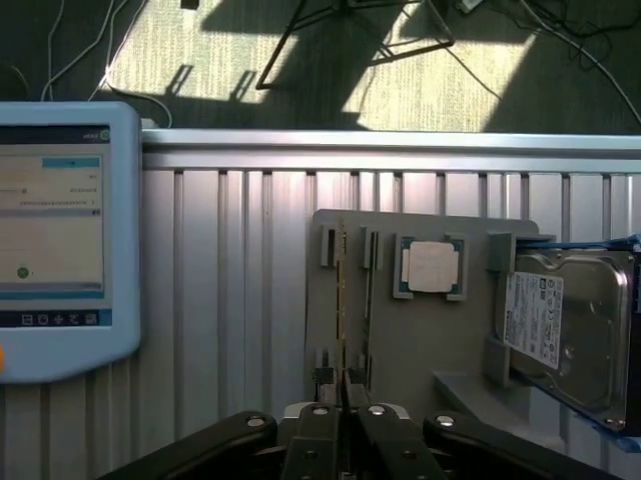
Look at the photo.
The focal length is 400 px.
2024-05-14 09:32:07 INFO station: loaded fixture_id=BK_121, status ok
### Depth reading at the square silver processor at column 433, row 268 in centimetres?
34.2 cm

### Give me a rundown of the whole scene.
A grey plastic fixture sits on a ribbed metal table, holding a square processor, a thin upright board and a labelled hard drive on the right. A light blue framed touchscreen is at the left, and black gripper fingers come in from the bottom. Beyond the table there's a sunlit carpet with cables and the legs of a stand.

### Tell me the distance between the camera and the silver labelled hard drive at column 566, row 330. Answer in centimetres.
25.4 cm

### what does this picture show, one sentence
A wrist-camera view of a black gripper at a grey fixture with computer parts on a ribbed metal table, next to a blue-framed touchscreen.

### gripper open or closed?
Closed, or nearly so

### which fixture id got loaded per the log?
The loaded fixture id is BK_121.

